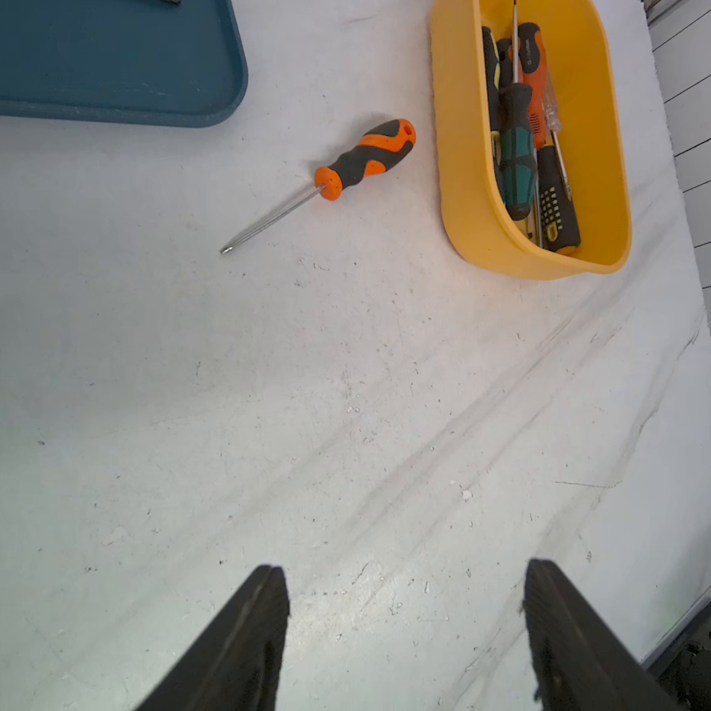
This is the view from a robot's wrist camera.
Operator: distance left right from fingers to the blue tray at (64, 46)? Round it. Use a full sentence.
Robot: The sideways correction needed to align the end effector with the blue tray at (64, 46) is 15 cm left.
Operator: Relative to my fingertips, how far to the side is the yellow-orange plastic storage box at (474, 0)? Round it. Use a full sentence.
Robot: The side-to-side move that centers the gripper on the yellow-orange plastic storage box at (474, 0) is 5 cm right.
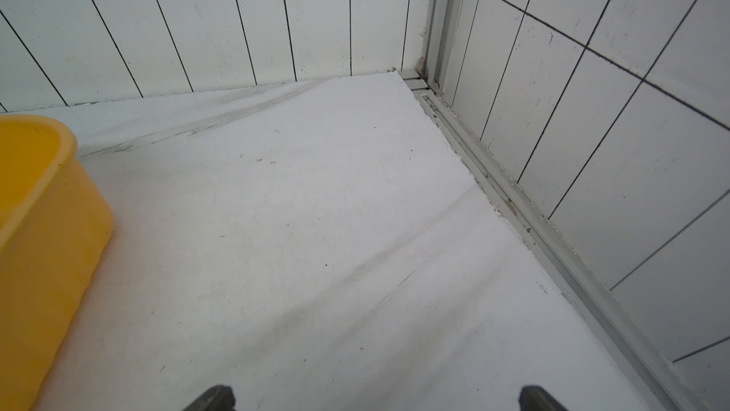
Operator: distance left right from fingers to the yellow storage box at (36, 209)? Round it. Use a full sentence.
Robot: The sideways correction needed to align the end effector with the yellow storage box at (36, 209) is 17 cm left.
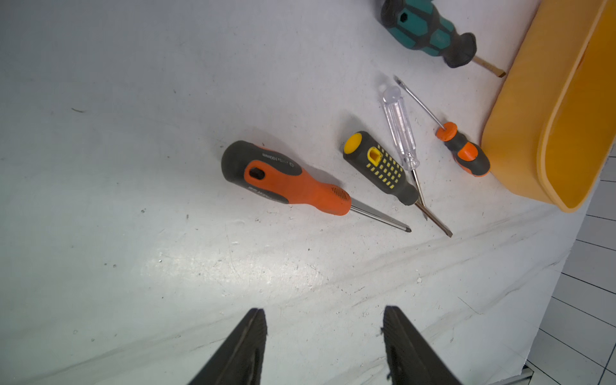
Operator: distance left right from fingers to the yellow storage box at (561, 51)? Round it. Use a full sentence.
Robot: The sideways correction needed to align the end effector with the yellow storage box at (561, 51) is 24 cm right.
